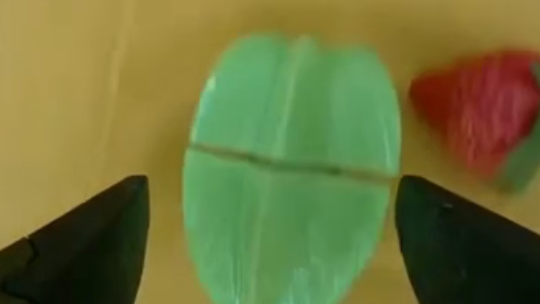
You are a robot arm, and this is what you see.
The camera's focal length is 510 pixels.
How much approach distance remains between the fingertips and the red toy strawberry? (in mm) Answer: Approximately 13 mm.
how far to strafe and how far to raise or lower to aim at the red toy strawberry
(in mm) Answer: Right 49 mm and up 15 mm.
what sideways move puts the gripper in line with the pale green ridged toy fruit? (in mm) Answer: Right 3 mm.
